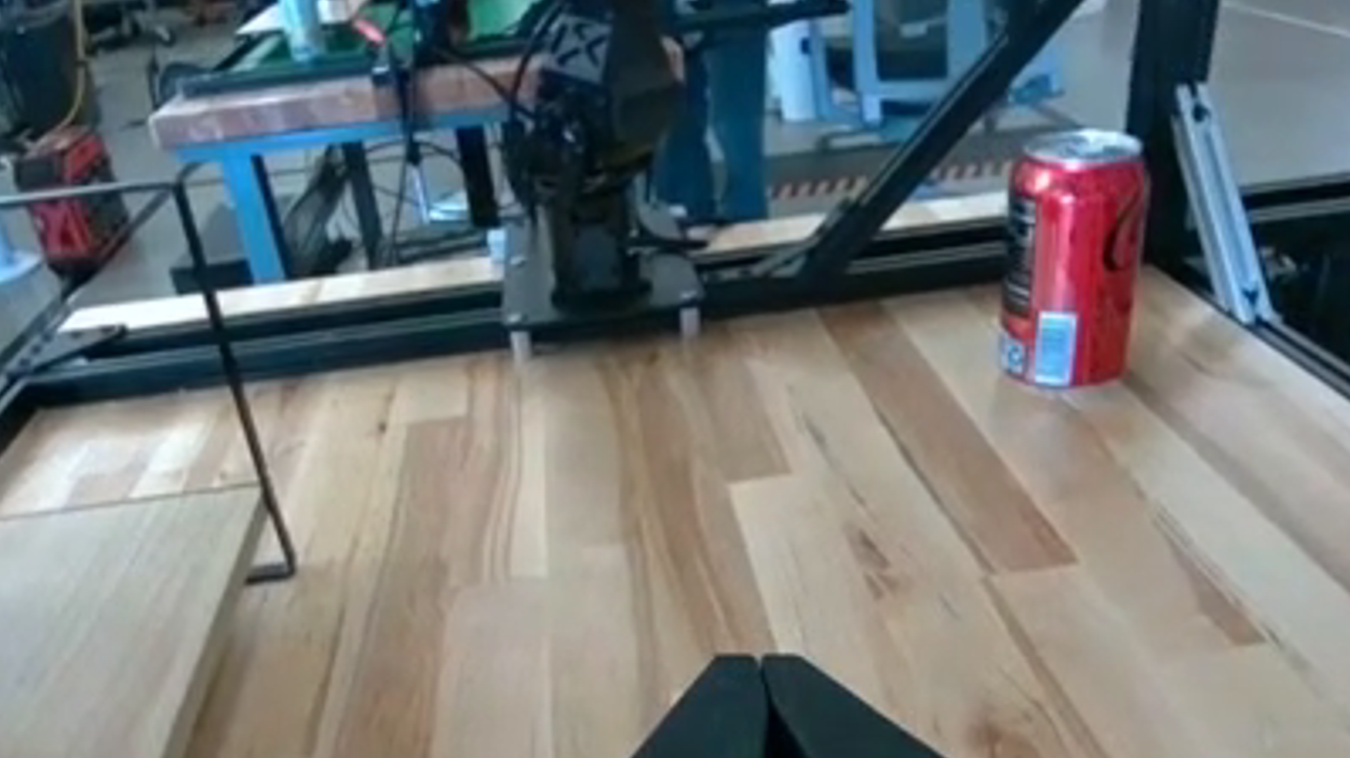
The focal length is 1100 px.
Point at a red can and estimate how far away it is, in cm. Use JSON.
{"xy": [1081, 167], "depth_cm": 51.9}
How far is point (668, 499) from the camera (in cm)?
52.7
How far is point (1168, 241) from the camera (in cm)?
70.4
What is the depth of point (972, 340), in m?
0.648
